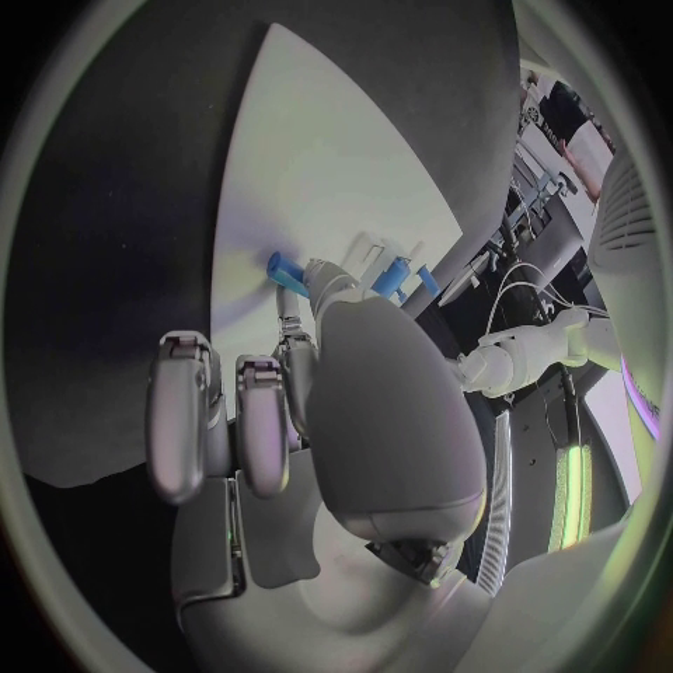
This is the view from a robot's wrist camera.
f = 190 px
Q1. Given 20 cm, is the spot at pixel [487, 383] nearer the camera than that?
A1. No

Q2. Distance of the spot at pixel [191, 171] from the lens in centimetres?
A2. 5.4 cm

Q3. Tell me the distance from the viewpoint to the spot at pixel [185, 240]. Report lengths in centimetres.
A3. 7.3 cm

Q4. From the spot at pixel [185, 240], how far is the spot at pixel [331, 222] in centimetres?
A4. 8.9 cm

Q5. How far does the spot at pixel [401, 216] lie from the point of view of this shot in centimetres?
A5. 15.6 cm

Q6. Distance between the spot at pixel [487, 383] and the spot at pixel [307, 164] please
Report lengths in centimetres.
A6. 41.7 cm

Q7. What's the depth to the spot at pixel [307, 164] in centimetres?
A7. 8.0 cm

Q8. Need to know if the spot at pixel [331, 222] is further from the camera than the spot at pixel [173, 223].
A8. Yes

